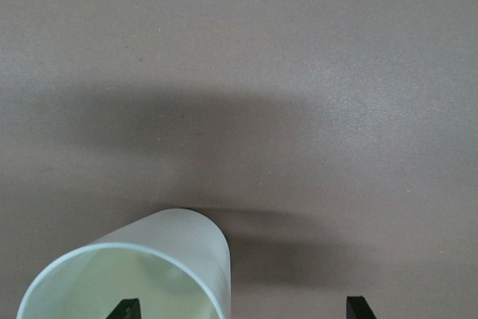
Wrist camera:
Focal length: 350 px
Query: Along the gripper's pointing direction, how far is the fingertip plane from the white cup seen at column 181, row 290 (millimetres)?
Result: approx. 37 millimetres
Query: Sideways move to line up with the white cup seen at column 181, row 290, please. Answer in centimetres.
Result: 3.8 centimetres left
